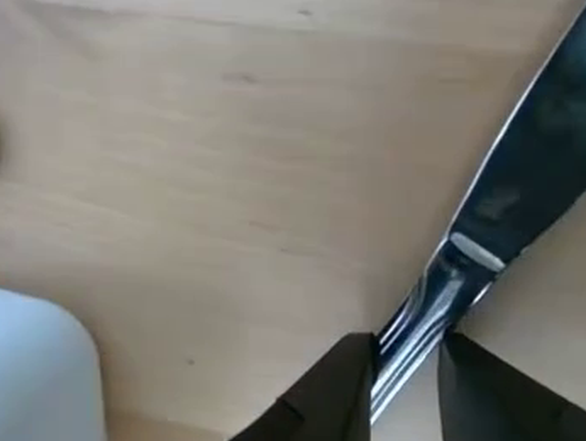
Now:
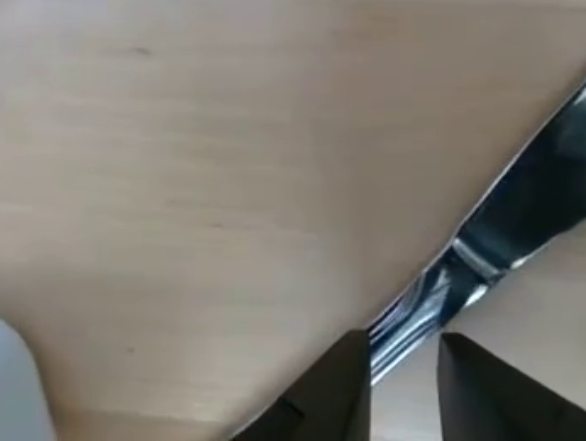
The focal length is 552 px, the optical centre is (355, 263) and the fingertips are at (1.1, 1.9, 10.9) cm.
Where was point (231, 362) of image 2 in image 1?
[269, 382]
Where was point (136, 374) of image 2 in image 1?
[188, 384]
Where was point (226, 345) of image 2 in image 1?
[266, 366]
